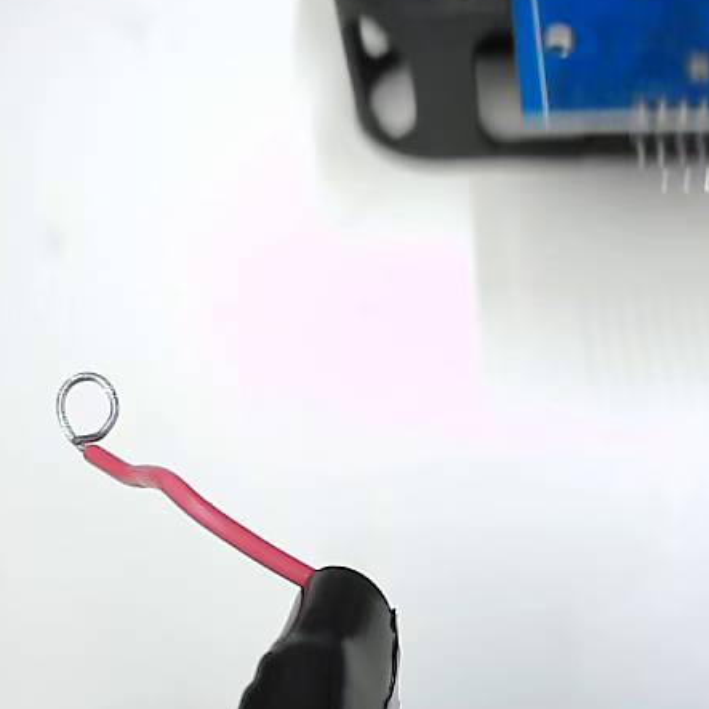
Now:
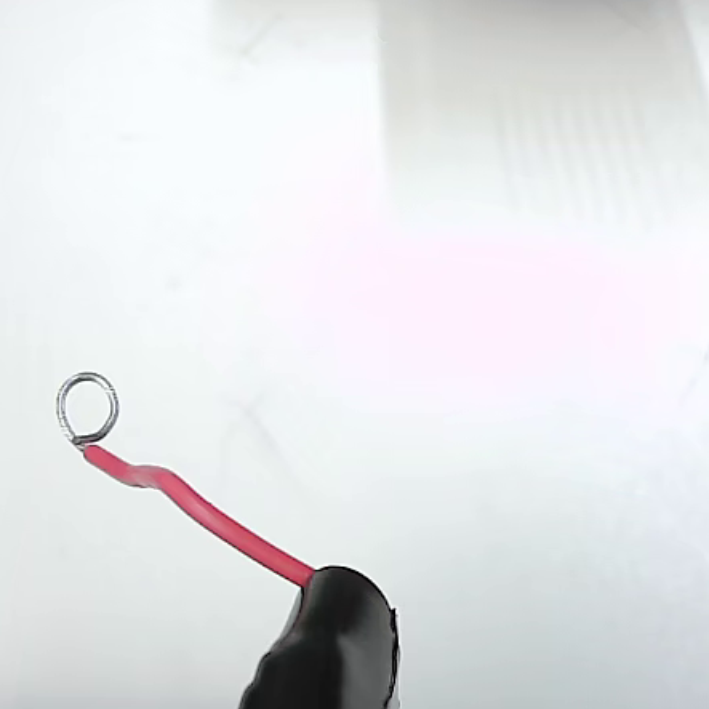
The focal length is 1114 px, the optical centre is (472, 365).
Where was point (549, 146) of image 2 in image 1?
[613, 326]
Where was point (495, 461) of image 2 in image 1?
[555, 617]
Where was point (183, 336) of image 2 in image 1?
[275, 491]
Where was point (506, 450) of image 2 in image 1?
[565, 607]
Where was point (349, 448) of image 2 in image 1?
[426, 601]
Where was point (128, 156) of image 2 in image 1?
[220, 311]
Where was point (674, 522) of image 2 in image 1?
out of view
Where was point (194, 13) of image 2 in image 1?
[281, 170]
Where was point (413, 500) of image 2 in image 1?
[482, 649]
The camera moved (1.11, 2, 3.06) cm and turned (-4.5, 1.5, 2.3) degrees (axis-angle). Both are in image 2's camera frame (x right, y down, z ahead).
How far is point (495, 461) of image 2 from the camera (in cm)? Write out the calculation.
Same point in image 1: (555, 617)
Lens distortion: too large to triangulate
Estimated depth ≈ 25.1 cm
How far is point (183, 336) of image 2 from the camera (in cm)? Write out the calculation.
Same point in image 1: (275, 491)
Lens distortion: too large to triangulate
Estimated depth ≈ 26.4 cm
